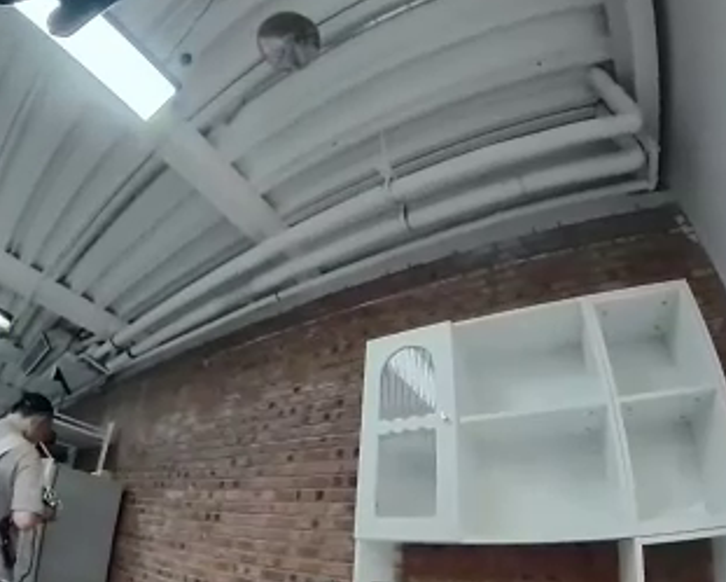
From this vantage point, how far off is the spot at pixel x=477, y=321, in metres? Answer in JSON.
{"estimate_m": 1.080}
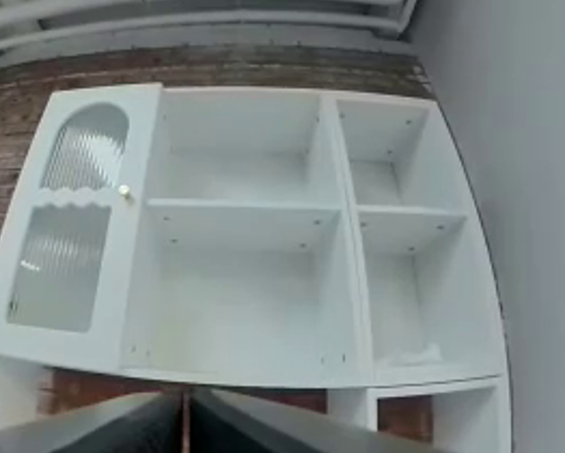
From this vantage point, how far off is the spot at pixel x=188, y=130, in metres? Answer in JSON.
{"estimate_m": 0.852}
